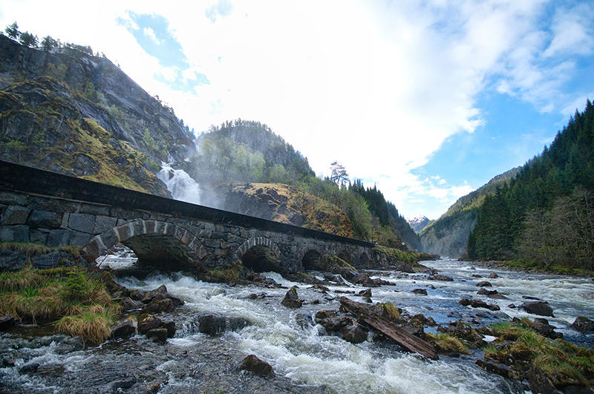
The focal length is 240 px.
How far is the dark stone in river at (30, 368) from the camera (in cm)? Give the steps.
Edge pixels: (19, 369), (38, 367)
Actual span ≈ 27.8 cm
Apparent span = sqrt((38 - 19)^2 + (369 - 367)^2) = 19 px
Distance = focal length * actual span / apparent span = 240 * 27.8 / 19 = 351.2 cm
